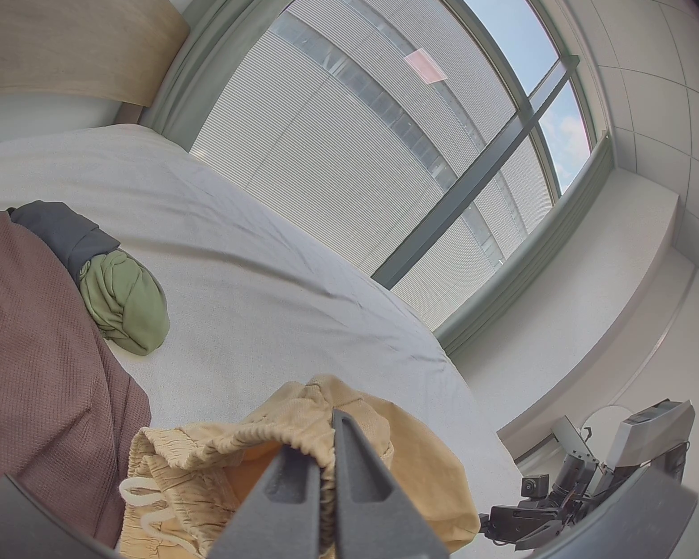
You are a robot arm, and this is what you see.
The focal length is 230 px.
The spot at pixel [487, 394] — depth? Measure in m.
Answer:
About 1.6 meters
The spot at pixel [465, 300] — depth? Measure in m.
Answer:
About 1.8 meters
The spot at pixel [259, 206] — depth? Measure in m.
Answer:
About 0.9 meters
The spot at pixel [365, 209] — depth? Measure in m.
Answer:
About 1.4 meters
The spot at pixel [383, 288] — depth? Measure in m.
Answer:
About 1.4 meters
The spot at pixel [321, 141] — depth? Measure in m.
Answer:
About 1.1 meters
